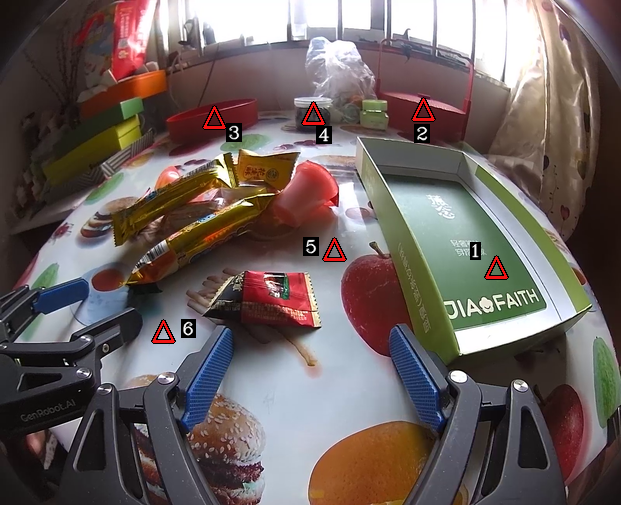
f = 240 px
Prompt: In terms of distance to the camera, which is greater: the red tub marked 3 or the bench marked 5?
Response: The red tub, it's more distant.

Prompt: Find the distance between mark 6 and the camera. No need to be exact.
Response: Depth: 123 millimetres.

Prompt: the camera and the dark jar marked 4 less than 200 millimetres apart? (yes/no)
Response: no

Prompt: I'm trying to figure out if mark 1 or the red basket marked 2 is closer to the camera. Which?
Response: Mark 1 is nearer.

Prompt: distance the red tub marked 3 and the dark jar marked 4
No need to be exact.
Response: Just about 189 millimetres.

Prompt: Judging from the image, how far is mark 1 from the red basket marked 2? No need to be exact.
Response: Just about 393 millimetres.

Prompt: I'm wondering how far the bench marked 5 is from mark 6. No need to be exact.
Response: That's roughly 128 millimetres.

